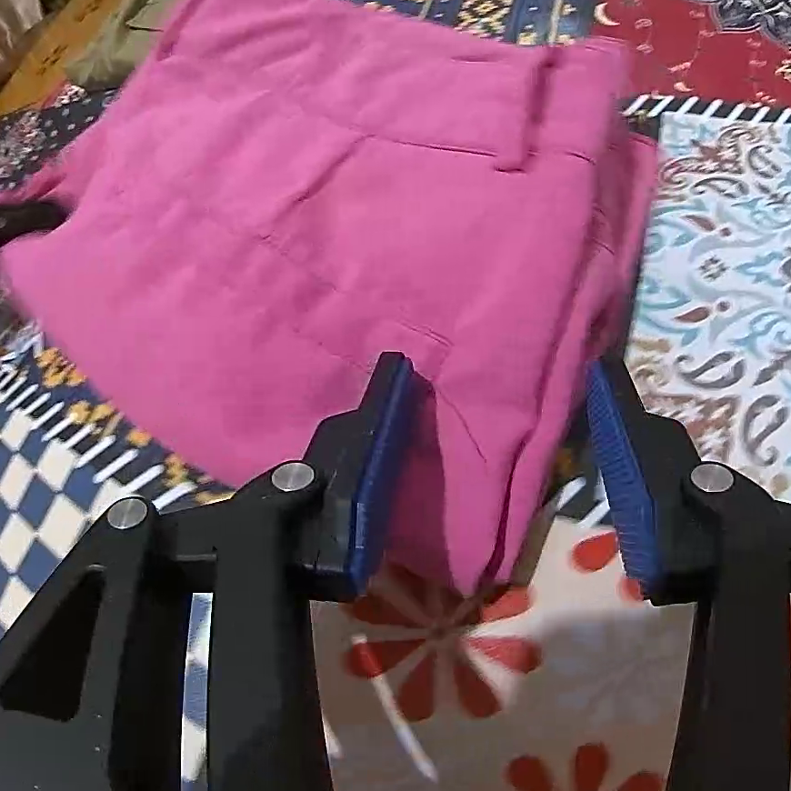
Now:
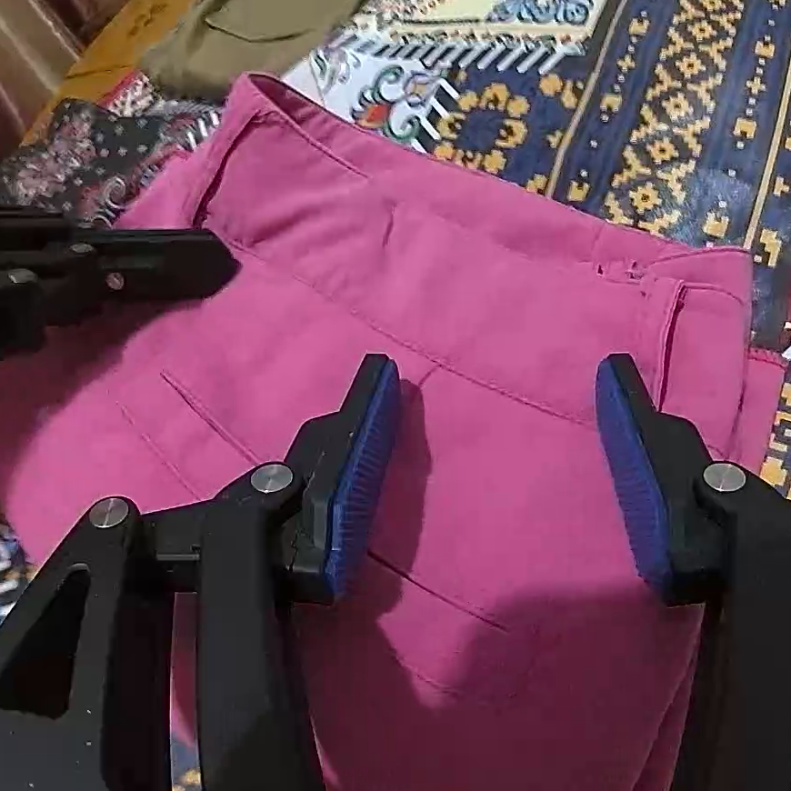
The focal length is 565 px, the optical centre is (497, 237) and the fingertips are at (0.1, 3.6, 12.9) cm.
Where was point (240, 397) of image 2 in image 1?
[212, 174]
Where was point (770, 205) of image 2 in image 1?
[562, 20]
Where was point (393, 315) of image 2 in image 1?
[334, 103]
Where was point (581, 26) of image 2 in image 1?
out of view
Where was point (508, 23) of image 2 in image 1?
out of view
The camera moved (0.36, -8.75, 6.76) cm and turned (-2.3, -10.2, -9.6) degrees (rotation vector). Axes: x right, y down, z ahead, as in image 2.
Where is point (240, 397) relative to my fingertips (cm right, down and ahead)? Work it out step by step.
Match in image 1: (212, 174)
Lens distortion: too large to triangulate
Estimated depth ≈ 12.8 cm
Right of the camera ≈ -6.5 cm
Down from the camera ≈ 4.1 cm
From the fingertips = (right, down, depth) - fingertips = (-6.5, 4.1, 12.8) - (0.1, 3.6, 12.9) = (-6.6, 0.5, -0.1) cm
If I closed now, would that point be between the fingertips? no
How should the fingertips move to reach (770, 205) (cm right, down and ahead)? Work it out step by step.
Match in image 1: (562, 20)
Lens distortion: too large to triangulate
Estimated depth ≈ 15.9 cm
Right of the camera ≈ 8.4 cm
Down from the camera ≈ -1.0 cm
From the fingertips = (right, down, depth) - fingertips = (8.4, -1.0, 15.9) - (0.1, 3.6, 12.9) = (8.3, -4.6, 3.0) cm
If I closed now, would that point be between the fingertips? no
